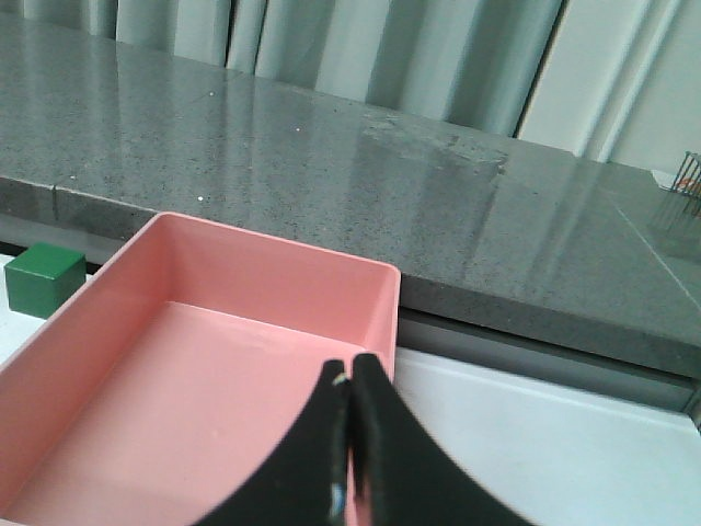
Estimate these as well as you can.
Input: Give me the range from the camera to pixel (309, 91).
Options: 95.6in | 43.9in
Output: 43.9in
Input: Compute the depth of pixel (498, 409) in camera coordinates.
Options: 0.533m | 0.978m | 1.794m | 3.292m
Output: 0.533m
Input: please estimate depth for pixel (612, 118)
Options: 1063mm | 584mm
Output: 1063mm
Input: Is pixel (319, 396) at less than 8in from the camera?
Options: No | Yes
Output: Yes
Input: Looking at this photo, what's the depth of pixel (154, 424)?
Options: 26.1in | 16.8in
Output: 16.8in
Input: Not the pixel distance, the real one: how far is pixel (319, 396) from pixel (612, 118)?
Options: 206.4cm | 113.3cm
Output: 113.3cm
